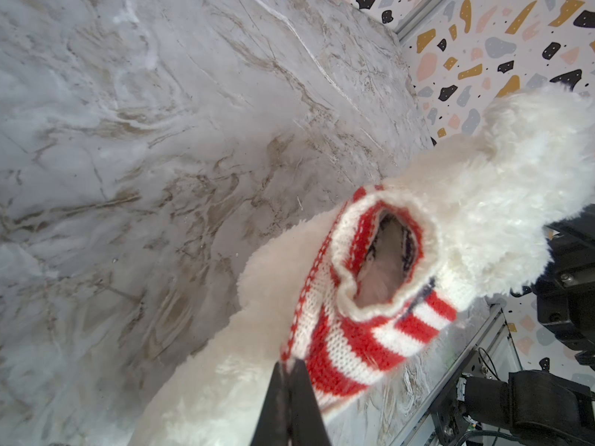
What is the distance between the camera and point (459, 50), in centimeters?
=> 65.8 cm
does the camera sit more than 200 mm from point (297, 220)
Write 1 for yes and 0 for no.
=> 1
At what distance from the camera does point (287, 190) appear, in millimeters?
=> 318 mm
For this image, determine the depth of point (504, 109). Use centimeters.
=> 15.7 cm
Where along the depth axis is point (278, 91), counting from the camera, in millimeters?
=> 356 mm
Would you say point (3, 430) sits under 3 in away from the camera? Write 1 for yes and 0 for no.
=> 0
